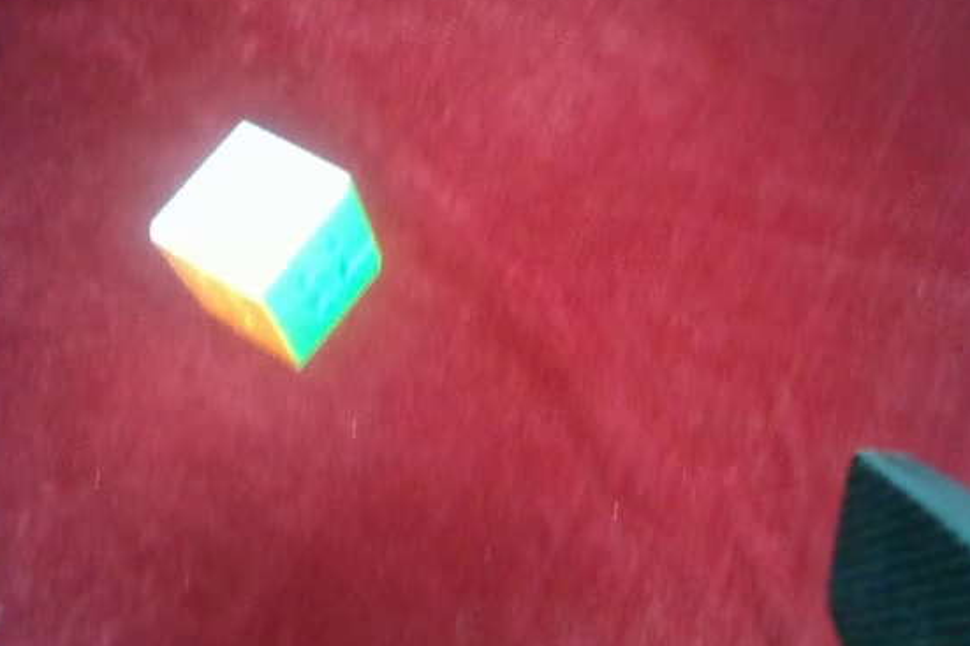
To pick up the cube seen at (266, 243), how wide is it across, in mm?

approx. 80 millimetres

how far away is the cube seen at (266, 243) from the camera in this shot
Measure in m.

approx. 0.39 metres

